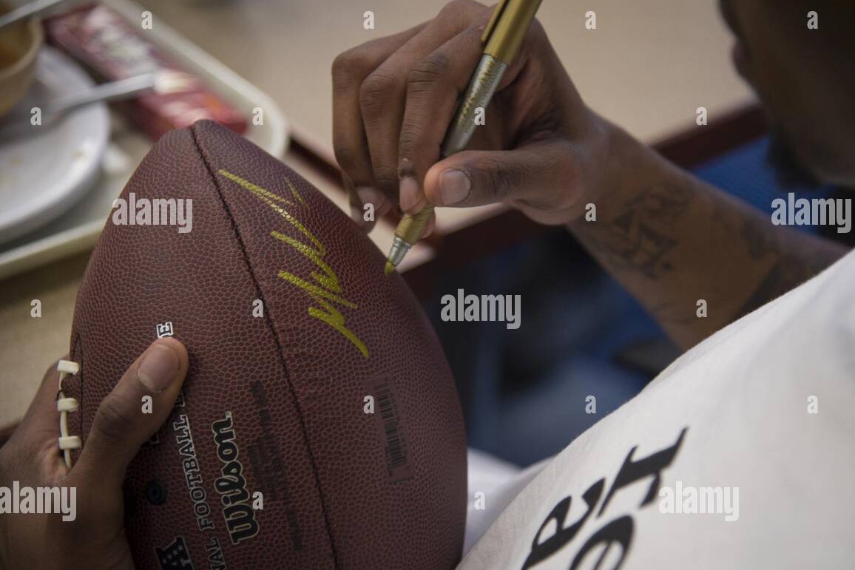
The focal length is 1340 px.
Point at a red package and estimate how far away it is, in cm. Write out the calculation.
Position in the image: (137, 58)
Opposite edges: (54, 16), (242, 134)
Size in the image = sqrt((242 - 54)**2 + (134 - 16)**2) = 222 px
Actual size ~ 14.1 cm
Distance = focal length * actual size / size in the image = 1340 * 14.1 / 222 = 85.1 cm
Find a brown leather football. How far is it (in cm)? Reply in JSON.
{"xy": [272, 398], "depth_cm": 58.4}
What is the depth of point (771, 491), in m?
0.536
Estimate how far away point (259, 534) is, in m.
0.586
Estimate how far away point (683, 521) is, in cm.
54.2
